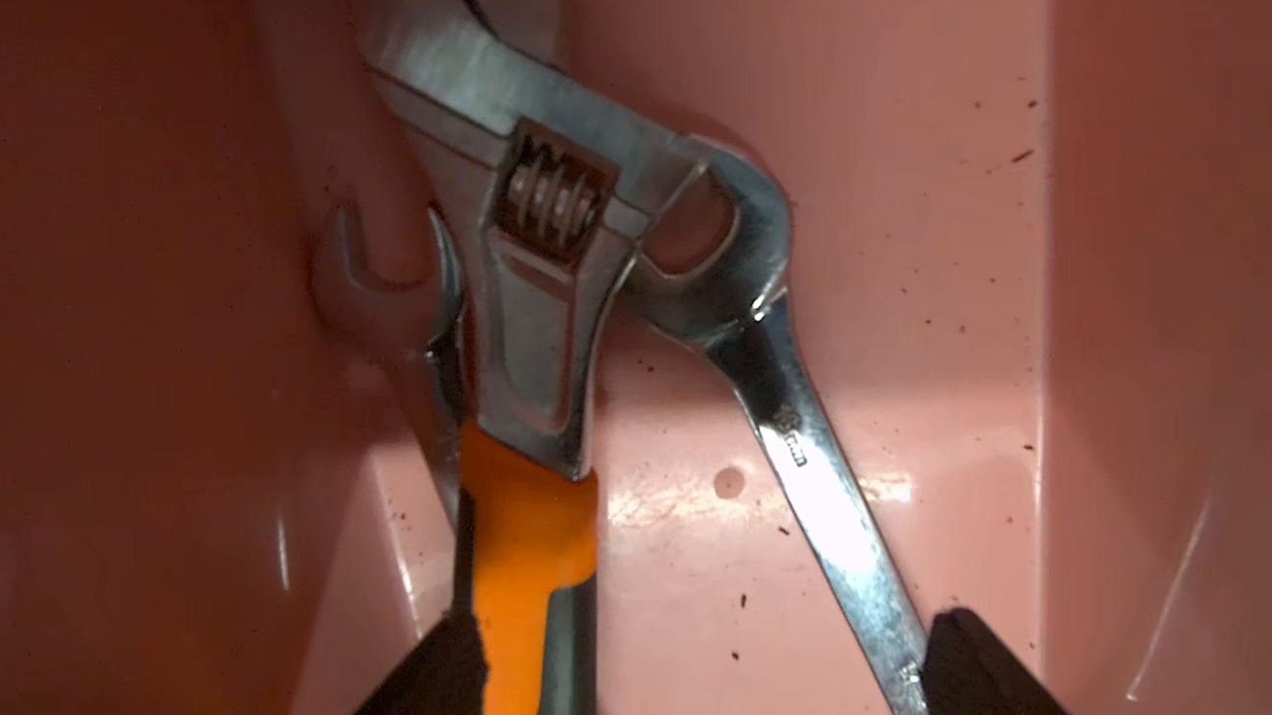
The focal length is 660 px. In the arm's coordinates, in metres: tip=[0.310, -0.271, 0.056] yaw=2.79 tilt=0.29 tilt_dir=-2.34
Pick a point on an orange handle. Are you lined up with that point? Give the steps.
Orange handle: at (527, 510)
Going straight down, the gripper lands at: (684, 496)
Gap right in the picture ≈ -0.028 m
Gap up in the picture ≈ 0.010 m (measured parallel to the ground, though from here the point appears below the landing spot)
Picture right, in the arm's axes = (cos(yaw), sin(yaw)) = (cos(2.79), sin(2.79)) = (-0.939, 0.344)
Picture up, in the arm's axes = (-sin(yaw), cos(yaw)) = (-0.344, -0.939)
Move = gap right × picture right + gap up × picture up = -0.028 × (-0.939, 0.344) + 0.010 × (-0.344, -0.939) = (0.023, -0.019) m
Target = tip + move = (0.310, -0.271) + (0.023, -0.019) = (0.333, -0.290) m
Length of the move = √(0.023² + (-0.019)²) = 0.030 m
Lined up (within 0.02 m)? 0.030 ≥ 0.02, so no
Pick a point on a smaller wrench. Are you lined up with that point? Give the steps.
Smaller wrench: at (715, 308)
Going straight down, the gripper lands at: (684, 496)
Gap right in the picture ≈ 0.005 m
Gap up in the picture ≈ 0.038 m
Picture right, in the arm's axes = (cos(yaw), sin(yaw)) = (cos(2.79), sin(2.79)) = (-0.939, 0.344)
Picture up, in the arm's axes = (-sin(yaw), cos(yaw)) = (-0.344, -0.939)
Move = gap right × picture right + gap up × picture up = 0.005 × (-0.939, 0.344) + 0.038 × (-0.344, -0.939) = (-0.018, -0.034) m
Target = tip + move = (0.310, -0.271) + (-0.018, -0.034) = (0.292, -0.305) m
Length of the move = √((-0.018)² + (-0.034)²) = 0.038 m
Lined up (within 0.02 m)? 0.038 ≥ 0.02, so no
